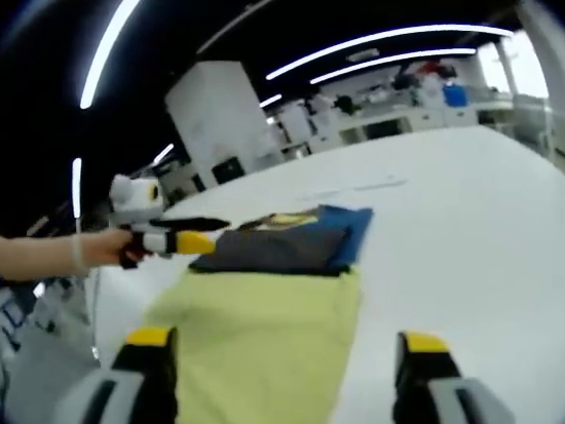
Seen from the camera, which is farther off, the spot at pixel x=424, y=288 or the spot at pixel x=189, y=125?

spot at pixel x=189, y=125

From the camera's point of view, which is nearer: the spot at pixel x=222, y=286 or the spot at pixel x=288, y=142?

spot at pixel x=222, y=286

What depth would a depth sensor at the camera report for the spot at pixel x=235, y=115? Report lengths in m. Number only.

2.955

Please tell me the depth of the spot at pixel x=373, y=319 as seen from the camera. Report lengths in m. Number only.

0.167

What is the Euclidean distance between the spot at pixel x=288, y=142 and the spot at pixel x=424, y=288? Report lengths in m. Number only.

2.696

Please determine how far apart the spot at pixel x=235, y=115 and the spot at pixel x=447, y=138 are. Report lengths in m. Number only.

2.943

